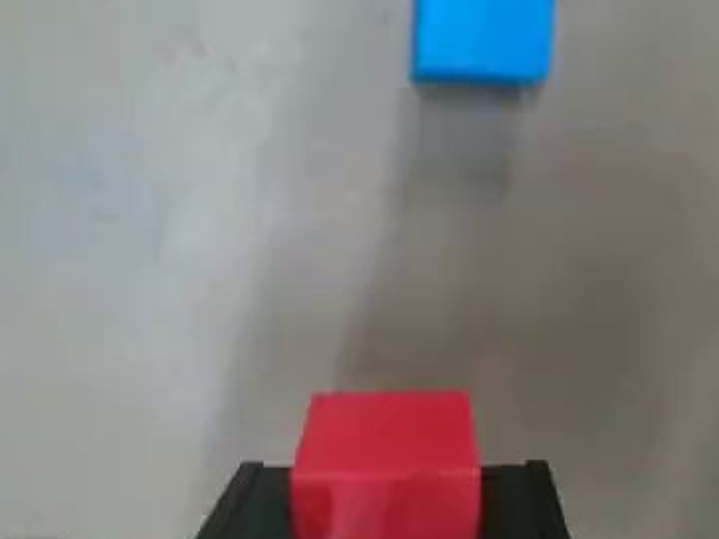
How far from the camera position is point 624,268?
9.30 inches

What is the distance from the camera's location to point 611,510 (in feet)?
0.82

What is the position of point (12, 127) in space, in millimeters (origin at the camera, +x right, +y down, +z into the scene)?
(-99, -41, 232)

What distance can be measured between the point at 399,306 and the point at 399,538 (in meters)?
0.12

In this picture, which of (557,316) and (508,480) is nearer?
(508,480)

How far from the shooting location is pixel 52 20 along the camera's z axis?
22.7 cm

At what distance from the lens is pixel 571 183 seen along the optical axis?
0.762 feet

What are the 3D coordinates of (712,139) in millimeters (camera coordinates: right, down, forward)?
(111, -41, 230)

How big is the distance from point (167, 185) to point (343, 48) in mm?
66

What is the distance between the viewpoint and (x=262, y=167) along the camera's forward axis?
23.3 cm

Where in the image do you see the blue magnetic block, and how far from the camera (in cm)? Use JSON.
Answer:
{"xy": [482, 6], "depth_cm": 19.1}

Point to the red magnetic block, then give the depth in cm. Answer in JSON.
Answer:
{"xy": [383, 510], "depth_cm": 12.8}

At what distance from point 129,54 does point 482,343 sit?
0.14 m

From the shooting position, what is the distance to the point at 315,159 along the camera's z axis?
23.2cm

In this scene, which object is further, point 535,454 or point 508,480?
point 535,454

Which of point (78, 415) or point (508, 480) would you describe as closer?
point (508, 480)

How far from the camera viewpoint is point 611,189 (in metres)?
0.23

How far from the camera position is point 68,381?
0.798 feet

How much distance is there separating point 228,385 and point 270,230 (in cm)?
5.0
